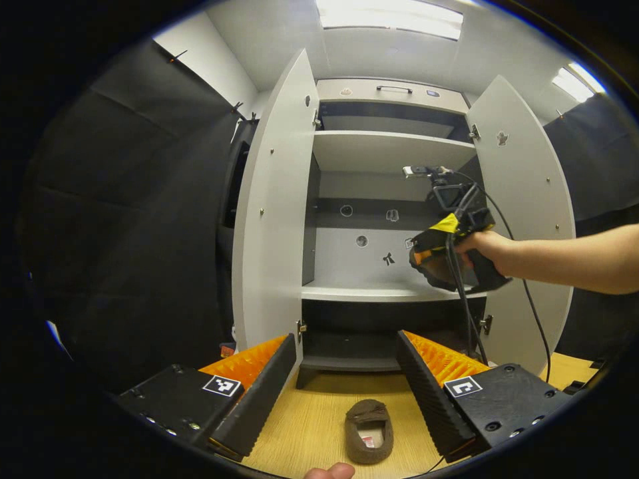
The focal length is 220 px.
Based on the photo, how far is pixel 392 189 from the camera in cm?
73.8

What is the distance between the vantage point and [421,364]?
88 mm

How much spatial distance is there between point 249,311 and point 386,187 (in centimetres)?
68.3

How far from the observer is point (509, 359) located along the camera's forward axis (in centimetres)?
26.1

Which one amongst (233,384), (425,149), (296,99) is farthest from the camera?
(425,149)

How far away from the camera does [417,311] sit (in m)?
0.653

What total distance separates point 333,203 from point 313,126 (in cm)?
32.2

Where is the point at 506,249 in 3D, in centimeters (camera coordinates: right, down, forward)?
(26.1, 1.6, 21.4)

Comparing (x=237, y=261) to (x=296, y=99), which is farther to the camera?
(x=296, y=99)

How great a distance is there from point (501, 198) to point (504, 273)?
32.1cm

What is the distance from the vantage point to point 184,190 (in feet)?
2.602

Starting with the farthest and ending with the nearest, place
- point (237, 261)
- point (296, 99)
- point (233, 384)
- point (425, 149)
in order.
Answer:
point (425, 149) → point (296, 99) → point (237, 261) → point (233, 384)

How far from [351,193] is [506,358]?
771 millimetres

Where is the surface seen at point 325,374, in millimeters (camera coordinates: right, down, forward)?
(1, 473, 535)

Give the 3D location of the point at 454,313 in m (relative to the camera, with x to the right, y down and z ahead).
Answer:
(0.455, 0.291, 0.583)

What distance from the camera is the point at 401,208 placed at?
28.78 inches

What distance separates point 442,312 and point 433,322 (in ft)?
0.178

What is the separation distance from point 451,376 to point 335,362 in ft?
1.449

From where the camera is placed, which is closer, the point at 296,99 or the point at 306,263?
the point at 296,99

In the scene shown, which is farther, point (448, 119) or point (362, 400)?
point (448, 119)

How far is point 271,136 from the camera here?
0.933 ft

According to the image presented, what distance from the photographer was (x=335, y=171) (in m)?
0.776

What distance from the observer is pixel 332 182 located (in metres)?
0.769
